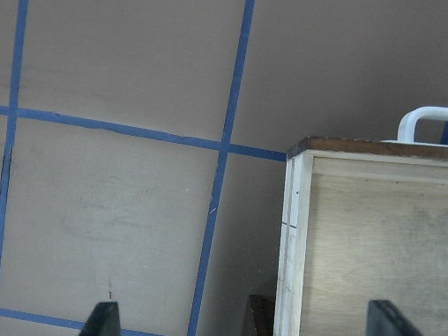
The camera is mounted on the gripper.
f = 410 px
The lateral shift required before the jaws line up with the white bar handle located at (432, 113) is 175mm to the right.
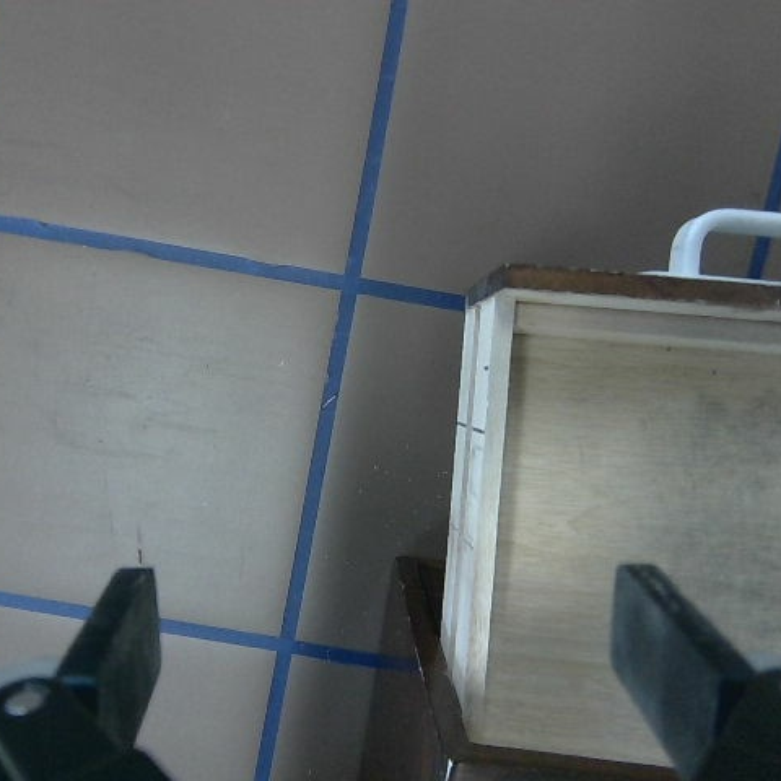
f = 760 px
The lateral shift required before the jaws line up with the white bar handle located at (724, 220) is 171mm to the right.
